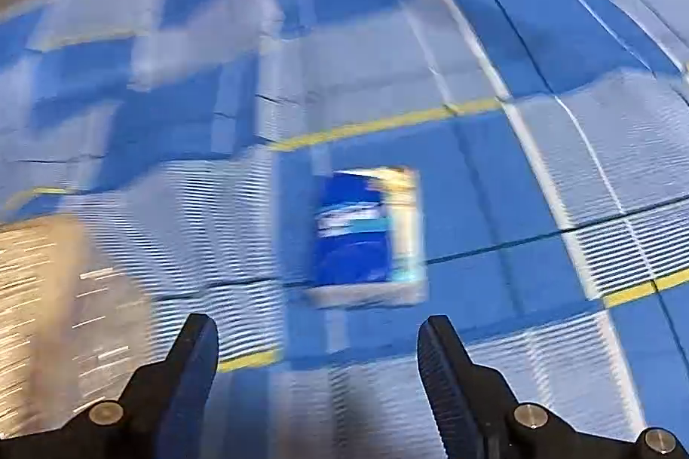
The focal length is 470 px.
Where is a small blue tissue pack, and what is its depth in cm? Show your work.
Position in the image: (367, 212)
Opposite edges: (314, 237), (421, 235)
Size in the image = √((421 − 314)² + (237 − 235)²) = 107 px
True size ≈ 5.4 cm
Depth = focal length × true size ÷ size in the image = 470 × 5.4 ÷ 107 = 23.7 cm
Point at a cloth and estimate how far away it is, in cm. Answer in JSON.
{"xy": [673, 212], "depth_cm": 21.4}
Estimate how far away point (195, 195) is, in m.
0.308
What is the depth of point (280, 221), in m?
0.282
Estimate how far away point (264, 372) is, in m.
0.223
